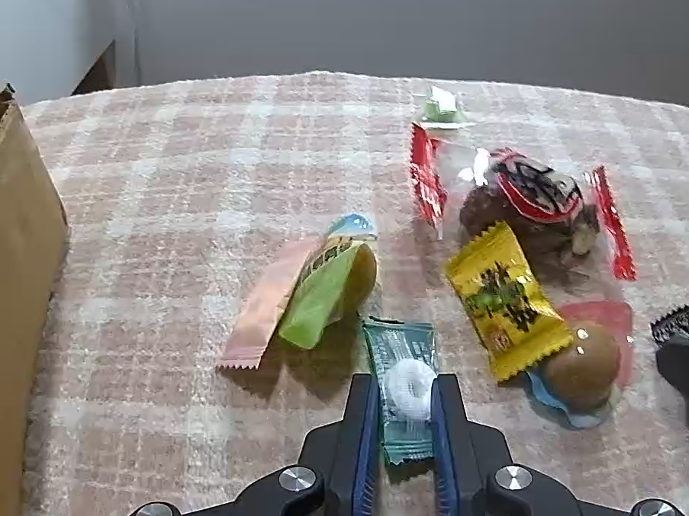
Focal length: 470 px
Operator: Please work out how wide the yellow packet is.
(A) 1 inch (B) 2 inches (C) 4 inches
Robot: A
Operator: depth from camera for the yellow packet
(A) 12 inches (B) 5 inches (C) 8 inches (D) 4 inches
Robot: B
